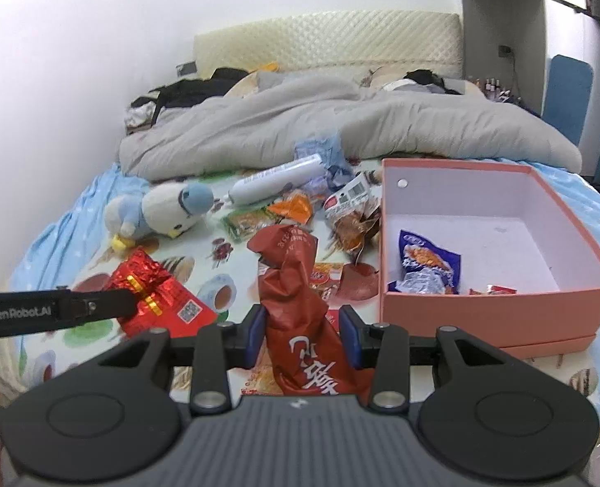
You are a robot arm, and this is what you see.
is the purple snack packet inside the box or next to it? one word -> Inside
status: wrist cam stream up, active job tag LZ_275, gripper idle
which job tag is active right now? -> The active job tag is LZ_275.
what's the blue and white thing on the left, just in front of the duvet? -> a plush toy
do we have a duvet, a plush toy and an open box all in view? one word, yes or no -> Yes
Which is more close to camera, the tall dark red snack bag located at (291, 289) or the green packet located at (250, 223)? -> The tall dark red snack bag
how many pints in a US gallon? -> 8 pints
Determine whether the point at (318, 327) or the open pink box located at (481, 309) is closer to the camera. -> The point at (318, 327)
